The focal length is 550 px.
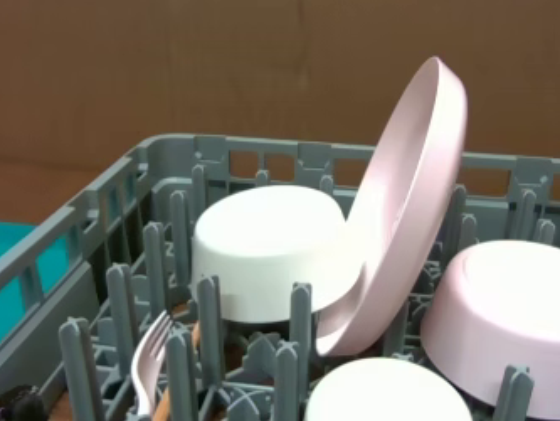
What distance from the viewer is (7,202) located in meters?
0.617

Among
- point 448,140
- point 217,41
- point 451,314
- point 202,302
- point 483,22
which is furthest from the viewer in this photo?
point 217,41

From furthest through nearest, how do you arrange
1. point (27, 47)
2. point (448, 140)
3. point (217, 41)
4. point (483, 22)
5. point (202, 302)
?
point (27, 47), point (217, 41), point (483, 22), point (202, 302), point (448, 140)

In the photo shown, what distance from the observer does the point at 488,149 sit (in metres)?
0.570

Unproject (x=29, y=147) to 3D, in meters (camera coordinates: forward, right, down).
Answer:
(0.721, -0.323, -0.081)

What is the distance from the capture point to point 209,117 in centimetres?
63.8

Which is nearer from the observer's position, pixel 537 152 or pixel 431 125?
pixel 431 125

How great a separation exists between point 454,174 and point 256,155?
30.1 cm

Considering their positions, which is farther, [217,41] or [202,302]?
[217,41]

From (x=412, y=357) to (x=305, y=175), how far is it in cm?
21.2

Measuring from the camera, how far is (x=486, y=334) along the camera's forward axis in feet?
0.874

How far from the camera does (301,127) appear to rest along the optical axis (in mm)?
615

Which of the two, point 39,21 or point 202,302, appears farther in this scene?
point 39,21

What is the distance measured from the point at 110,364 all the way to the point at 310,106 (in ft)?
1.162

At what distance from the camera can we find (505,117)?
55.2cm

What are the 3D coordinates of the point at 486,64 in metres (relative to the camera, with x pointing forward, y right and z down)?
(0.537, 0.208, -0.146)

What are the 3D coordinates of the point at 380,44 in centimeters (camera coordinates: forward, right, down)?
(55.5, 10.4, -16.9)

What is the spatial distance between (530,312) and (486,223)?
0.214 metres

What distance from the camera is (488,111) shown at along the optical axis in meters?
0.555

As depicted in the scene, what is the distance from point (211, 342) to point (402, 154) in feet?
0.575

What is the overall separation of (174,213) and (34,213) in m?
0.233

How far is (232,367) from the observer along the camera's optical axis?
351mm

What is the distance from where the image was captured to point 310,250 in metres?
0.325
